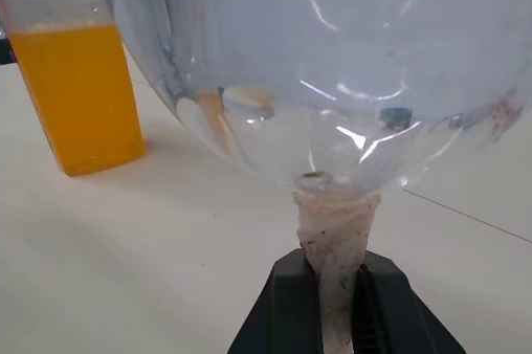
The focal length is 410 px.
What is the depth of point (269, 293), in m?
0.073
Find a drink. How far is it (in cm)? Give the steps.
Location: (83, 140)
Edges: (61, 28), (107, 167)
Size in the image = sqrt((107 - 61)^2 + (167 - 28)^2) = 146 px
Physical size: about 8.4 cm
Distance = focal length * physical size / size in the image = 410 * 8.4 / 146 = 23.6 cm
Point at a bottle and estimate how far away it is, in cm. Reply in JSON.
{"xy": [59, 27], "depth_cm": 22.8}
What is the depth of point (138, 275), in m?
0.175
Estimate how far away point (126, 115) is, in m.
0.267
